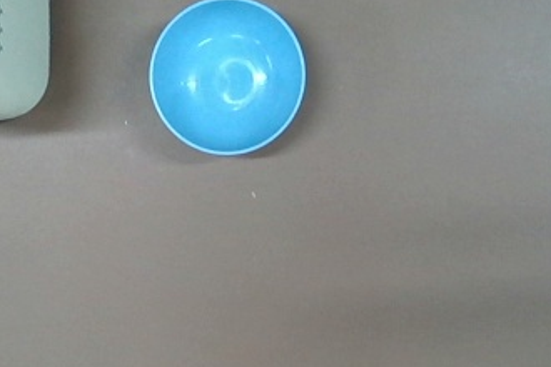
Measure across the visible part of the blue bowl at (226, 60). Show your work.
True size ≈ 13.6 cm
Edge pixels: (151, 75), (304, 75)
Size in pixels = 304 - 151 = 153 px
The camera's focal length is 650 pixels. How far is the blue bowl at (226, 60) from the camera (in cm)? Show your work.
Distance = focal length × true size / size in pixels = 650 × 13.6 / 153 = 57.8 cm
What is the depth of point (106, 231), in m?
0.633
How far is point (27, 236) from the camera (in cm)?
63.6
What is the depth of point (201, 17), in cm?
57.0
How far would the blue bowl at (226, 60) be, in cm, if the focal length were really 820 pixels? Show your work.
Distance = focal length × true size / size in pixels = 820 × 13.6 / 153 = 72.9 cm
